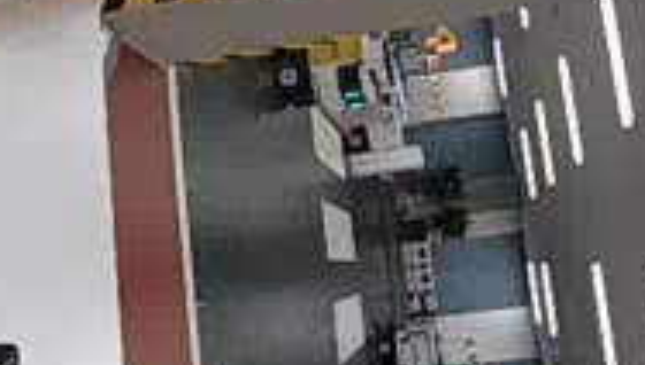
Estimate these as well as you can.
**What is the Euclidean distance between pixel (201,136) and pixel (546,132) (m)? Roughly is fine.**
6.7

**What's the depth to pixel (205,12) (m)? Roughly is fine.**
2.5

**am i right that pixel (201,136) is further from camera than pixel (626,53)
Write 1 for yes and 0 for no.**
0

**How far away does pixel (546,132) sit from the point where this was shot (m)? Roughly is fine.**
9.4

